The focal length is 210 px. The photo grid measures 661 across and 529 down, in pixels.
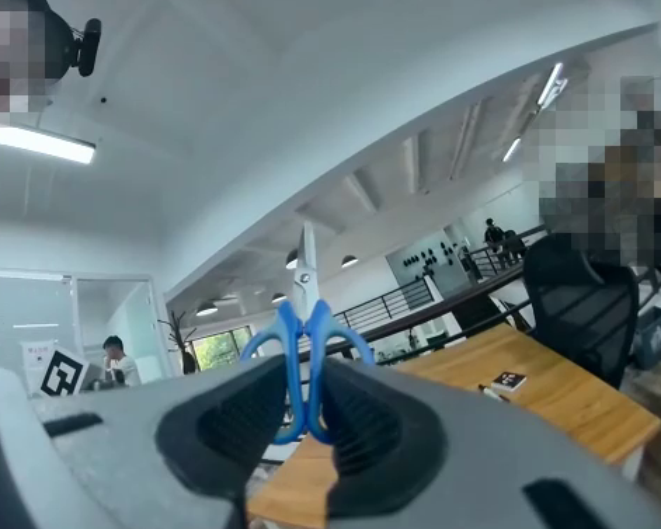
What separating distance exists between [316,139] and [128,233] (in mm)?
2562

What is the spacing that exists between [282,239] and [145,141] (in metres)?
3.68

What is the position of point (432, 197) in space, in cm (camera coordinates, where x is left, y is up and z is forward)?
(-302.4, 193.1, 576.5)

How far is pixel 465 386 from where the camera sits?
0.69 metres

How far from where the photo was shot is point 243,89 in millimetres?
1707

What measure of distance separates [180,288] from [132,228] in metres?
1.09

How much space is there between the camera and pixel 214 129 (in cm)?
195.6

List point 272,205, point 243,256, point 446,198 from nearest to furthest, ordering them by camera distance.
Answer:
point 272,205, point 243,256, point 446,198

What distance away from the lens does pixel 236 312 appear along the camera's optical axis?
5208 mm

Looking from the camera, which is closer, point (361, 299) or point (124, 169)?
point (124, 169)

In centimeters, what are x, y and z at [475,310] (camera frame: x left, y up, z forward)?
(-316.1, -102.5, 418.0)

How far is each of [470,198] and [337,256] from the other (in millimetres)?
4308

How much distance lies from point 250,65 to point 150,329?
10.057ft

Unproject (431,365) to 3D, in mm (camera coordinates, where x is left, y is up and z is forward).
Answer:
(-517, -511, 983)

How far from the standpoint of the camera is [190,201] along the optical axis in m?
2.11

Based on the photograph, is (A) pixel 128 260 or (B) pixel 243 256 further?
(B) pixel 243 256

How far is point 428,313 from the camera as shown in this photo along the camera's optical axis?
4.159 ft

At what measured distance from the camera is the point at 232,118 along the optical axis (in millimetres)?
1918

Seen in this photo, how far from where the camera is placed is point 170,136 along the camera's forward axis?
174.2 centimetres

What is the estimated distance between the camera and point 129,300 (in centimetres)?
197.3

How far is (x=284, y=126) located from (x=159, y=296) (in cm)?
234.8

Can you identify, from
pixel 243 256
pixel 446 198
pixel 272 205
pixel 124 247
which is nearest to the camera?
pixel 272 205

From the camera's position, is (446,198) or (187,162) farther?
(446,198)
